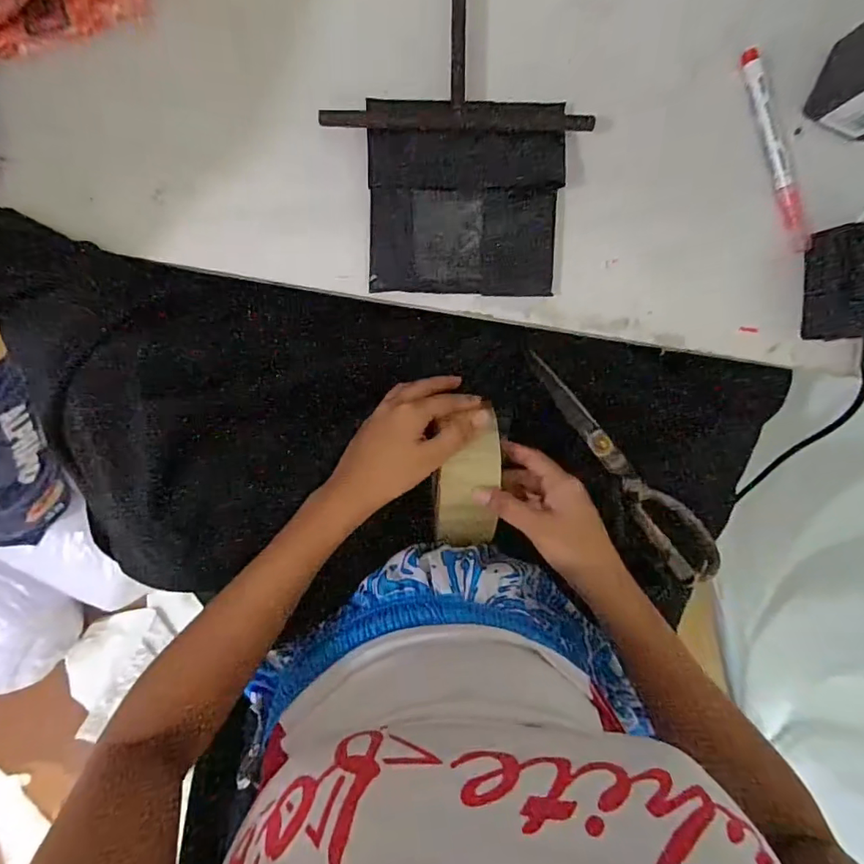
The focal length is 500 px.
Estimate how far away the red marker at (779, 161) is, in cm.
35.4
